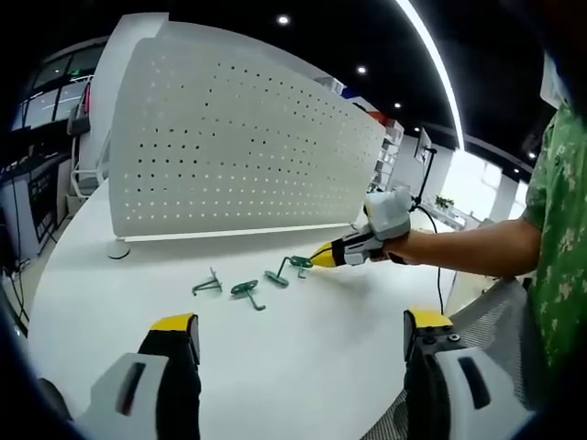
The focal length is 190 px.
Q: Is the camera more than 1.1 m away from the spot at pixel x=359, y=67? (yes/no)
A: Yes
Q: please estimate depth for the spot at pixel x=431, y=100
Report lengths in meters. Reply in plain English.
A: That's 2.61 m.
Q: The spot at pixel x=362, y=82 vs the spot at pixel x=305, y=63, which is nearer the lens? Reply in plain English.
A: the spot at pixel x=305, y=63
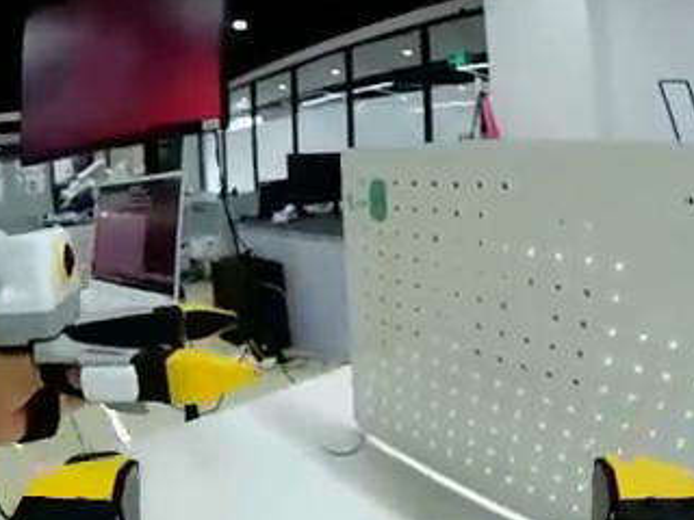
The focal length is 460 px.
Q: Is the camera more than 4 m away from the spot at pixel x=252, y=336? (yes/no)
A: No
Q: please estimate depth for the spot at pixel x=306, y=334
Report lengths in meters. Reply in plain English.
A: That's 2.68 m.
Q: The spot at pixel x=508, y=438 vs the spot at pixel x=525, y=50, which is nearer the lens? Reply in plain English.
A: the spot at pixel x=508, y=438
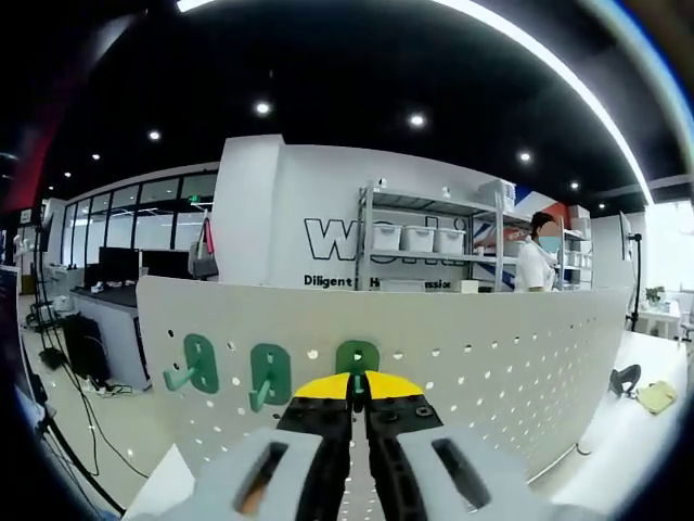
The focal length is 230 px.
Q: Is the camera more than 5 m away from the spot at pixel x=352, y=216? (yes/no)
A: No
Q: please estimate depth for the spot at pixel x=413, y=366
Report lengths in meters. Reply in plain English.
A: That's 0.13 m.
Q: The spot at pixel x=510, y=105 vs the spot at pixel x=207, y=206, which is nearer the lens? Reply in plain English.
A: the spot at pixel x=510, y=105
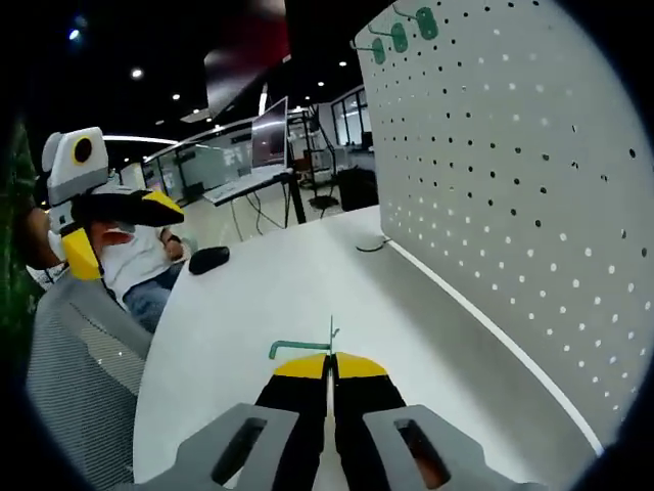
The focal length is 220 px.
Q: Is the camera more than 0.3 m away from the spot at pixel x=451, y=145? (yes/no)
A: No
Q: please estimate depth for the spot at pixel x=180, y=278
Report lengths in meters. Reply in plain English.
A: That's 0.38 m.
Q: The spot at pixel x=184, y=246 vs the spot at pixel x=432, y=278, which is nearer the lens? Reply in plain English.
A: the spot at pixel x=432, y=278
